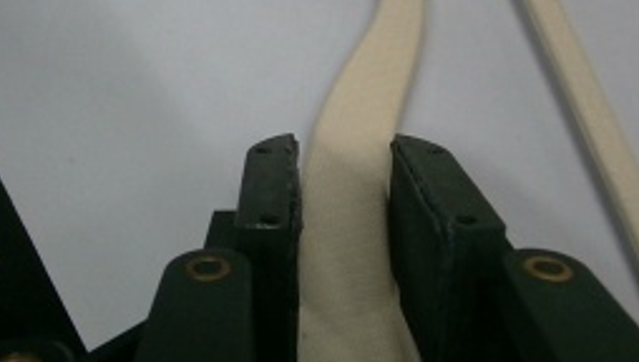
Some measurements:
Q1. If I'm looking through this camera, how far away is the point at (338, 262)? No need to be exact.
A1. Roughly 9 centimetres.

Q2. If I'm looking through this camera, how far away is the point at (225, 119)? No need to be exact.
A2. Roughly 10 centimetres.

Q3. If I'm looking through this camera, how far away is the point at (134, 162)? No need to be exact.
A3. Roughly 10 centimetres.

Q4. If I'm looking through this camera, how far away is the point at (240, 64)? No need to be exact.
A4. Roughly 11 centimetres.

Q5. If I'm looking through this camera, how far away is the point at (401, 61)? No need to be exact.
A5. Roughly 10 centimetres.

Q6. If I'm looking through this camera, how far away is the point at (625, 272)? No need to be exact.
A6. Roughly 11 centimetres.

